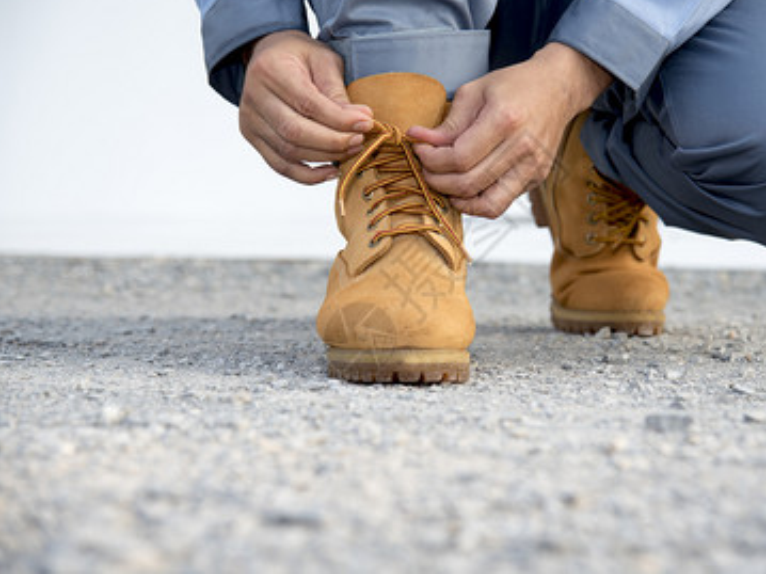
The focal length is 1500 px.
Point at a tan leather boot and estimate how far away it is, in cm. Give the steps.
Pixel: (395, 252)
Edges: (393, 75), (397, 380)
Apparent size = sqrt((397 - 393)**2 + (380 - 75)**2) = 305 px
True size ~ 22.0 cm
Distance from the camera = focal length * true size / apparent size = 1500 * 22.0 / 305 = 108.2 cm
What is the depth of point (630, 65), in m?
1.112
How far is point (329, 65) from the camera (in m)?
1.103
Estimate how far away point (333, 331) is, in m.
1.071
